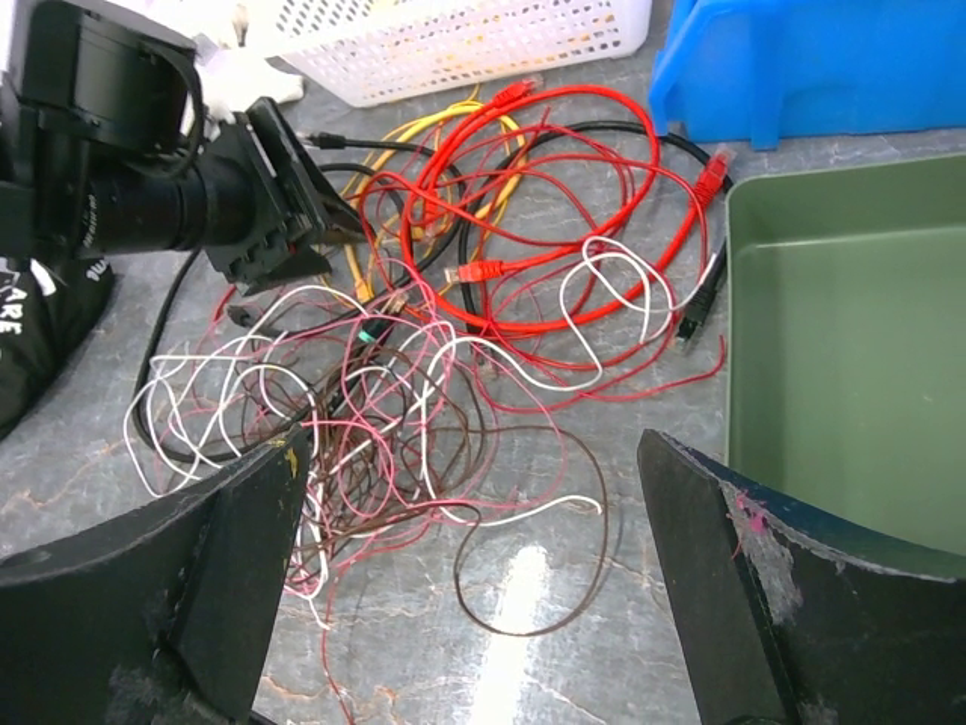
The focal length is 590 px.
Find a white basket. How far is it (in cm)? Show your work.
Pixel: (373, 52)
Opposite edges: (266, 53), (630, 53)
Size in pixels = 630 - 266 = 364 px
Actual size ≈ 28.5 cm
Depth = focal length · actual size / size in pixels = 590 · 28.5 / 364 = 46.2 cm
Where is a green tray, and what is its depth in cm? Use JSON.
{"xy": [847, 385], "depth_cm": 30.1}
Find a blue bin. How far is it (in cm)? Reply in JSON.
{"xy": [762, 71], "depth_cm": 32.2}
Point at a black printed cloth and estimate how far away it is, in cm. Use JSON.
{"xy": [52, 308], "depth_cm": 55.3}
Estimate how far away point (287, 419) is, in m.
0.43
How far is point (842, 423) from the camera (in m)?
0.29
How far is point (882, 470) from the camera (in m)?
0.28
